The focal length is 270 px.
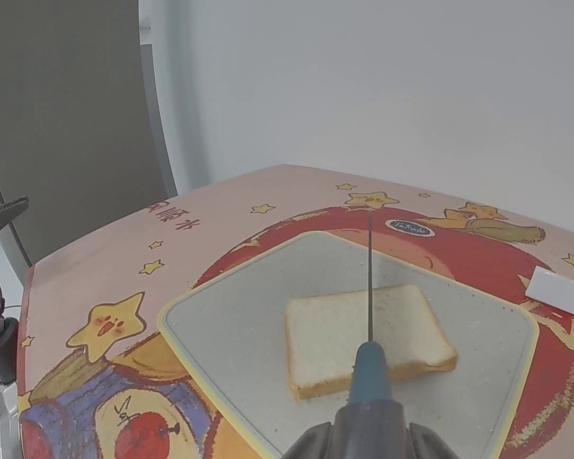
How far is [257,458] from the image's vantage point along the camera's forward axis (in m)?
0.10

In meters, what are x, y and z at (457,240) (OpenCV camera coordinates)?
(0.182, 0.006, 0.262)

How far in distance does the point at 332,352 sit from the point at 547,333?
15.7 cm

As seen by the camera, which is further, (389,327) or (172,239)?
(172,239)

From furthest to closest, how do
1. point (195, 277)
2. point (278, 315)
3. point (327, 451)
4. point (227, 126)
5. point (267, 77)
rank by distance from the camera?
point (227, 126) > point (267, 77) > point (195, 277) > point (278, 315) > point (327, 451)

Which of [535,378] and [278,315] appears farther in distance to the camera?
[278,315]

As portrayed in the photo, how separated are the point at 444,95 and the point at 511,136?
0.384 feet

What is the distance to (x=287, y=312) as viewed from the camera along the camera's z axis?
0.581 feet

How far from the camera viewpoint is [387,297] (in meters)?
0.17

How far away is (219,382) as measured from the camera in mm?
149

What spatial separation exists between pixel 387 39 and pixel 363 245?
1.177 ft

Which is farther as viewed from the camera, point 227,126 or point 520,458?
point 227,126

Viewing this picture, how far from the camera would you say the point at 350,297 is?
0.18m

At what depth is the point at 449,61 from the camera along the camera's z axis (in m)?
0.33

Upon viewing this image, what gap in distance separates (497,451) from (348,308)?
0.12 m

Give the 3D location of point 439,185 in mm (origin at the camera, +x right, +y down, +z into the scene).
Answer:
(238, -80, 403)

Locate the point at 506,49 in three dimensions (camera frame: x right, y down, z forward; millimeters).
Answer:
(262, -262, 264)

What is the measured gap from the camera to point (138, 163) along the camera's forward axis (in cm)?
79.2

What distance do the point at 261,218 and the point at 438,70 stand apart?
334mm

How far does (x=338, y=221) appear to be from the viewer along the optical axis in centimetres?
33.4

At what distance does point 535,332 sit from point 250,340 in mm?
197

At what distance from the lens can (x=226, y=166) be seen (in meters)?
0.89

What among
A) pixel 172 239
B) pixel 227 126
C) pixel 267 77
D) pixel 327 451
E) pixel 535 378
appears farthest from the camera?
pixel 227 126
